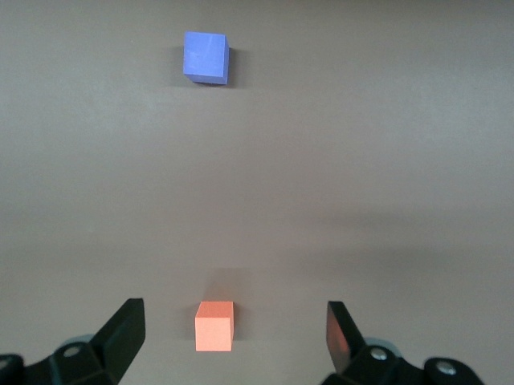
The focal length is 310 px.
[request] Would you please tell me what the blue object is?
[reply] A blue cube-shaped block.
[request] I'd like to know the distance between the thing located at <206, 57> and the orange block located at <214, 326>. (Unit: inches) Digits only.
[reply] 17.1
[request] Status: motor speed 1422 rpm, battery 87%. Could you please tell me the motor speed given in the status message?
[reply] The motor speed is 1422 rpm.
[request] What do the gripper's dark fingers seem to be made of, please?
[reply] They seem to be made of black plastic or metal.
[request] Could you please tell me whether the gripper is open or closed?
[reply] The gripper is open.
